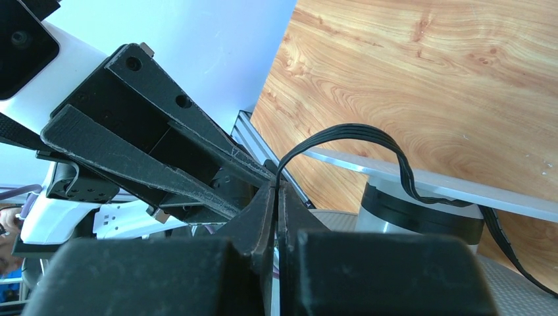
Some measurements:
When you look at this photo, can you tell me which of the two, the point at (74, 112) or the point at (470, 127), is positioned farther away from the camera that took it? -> the point at (470, 127)
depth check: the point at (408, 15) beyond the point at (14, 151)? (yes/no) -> no
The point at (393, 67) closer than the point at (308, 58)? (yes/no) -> yes
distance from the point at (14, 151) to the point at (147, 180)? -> ~648 mm
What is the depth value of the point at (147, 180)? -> ~147 mm
